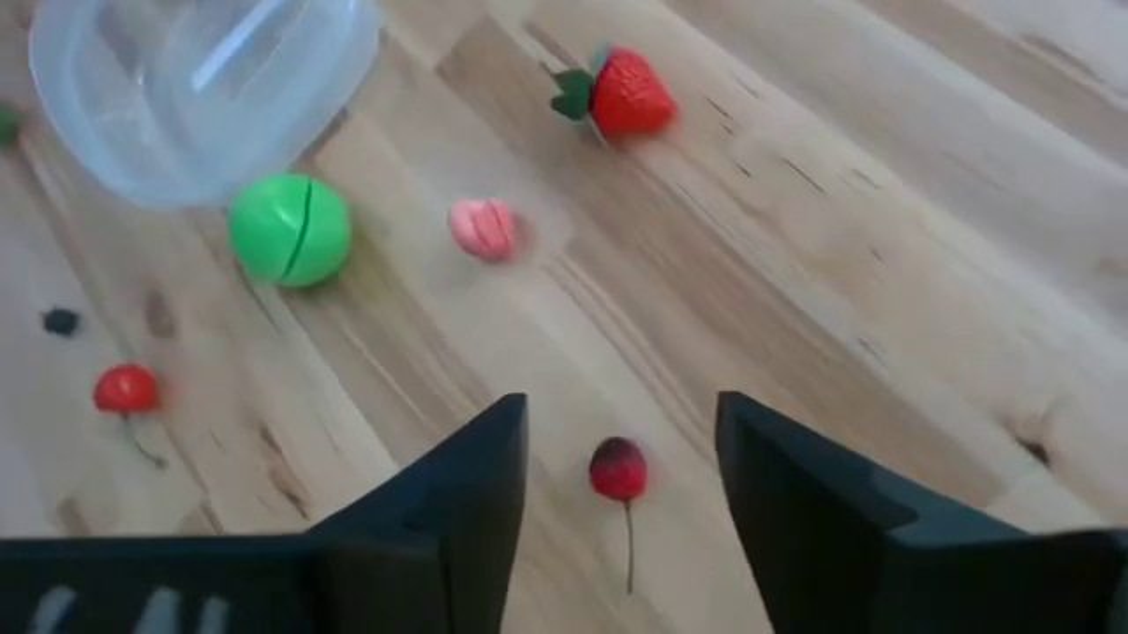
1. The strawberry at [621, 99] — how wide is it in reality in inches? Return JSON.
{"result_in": 1.4}
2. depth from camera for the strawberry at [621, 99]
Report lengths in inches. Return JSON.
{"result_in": 8.7}
